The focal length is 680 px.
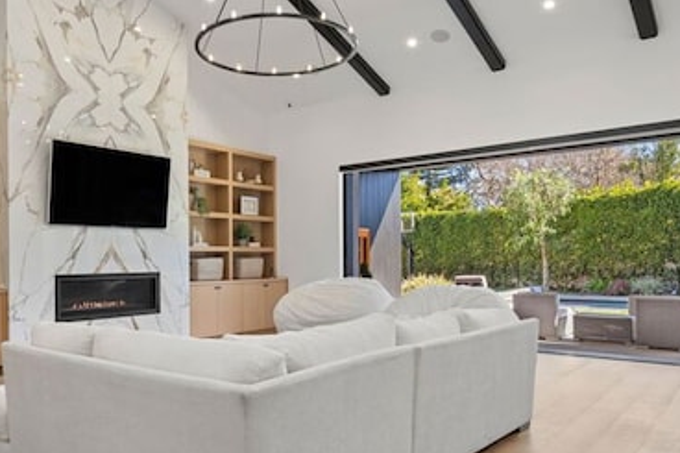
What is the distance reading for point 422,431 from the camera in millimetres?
3381

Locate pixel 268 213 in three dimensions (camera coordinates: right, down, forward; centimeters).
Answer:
(-112, -21, 1050)

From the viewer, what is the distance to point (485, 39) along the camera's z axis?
769cm

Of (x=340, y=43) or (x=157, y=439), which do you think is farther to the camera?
(x=340, y=43)

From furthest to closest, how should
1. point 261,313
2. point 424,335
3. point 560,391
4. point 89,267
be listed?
1. point 261,313
2. point 89,267
3. point 560,391
4. point 424,335

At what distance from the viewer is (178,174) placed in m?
8.30

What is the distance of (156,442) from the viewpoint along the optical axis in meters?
2.58

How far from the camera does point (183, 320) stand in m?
8.34

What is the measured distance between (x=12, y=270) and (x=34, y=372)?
3765 mm

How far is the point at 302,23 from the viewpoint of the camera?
26.3ft

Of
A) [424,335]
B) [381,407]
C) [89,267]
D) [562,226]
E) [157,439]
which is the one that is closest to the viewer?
[157,439]

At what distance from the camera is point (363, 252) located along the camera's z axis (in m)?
10.6

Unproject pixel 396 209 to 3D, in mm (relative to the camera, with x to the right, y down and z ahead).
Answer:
(903, -286, 11156)

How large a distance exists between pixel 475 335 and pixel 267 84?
21.8 ft

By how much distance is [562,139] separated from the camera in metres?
7.87

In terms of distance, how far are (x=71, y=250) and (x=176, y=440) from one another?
512 centimetres

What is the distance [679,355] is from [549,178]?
4861 millimetres

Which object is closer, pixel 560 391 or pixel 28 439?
pixel 28 439

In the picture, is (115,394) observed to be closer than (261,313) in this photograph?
Yes

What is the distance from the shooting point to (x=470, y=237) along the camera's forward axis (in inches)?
509

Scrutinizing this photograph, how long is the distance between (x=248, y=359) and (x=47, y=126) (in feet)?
17.5

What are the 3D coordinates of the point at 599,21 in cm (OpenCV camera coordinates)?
(273, -217, 721)

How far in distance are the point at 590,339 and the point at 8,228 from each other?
6931 millimetres
